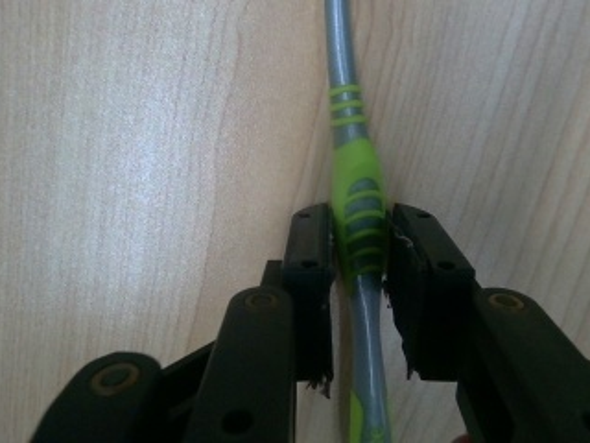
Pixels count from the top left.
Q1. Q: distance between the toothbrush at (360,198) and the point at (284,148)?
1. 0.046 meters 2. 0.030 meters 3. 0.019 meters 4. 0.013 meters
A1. 2.

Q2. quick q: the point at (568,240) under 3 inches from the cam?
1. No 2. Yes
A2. 1.

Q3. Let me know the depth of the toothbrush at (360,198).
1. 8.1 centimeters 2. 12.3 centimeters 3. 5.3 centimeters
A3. 1.

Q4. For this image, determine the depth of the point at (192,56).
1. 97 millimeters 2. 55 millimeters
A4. 1.

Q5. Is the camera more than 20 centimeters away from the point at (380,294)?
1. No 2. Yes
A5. 1.

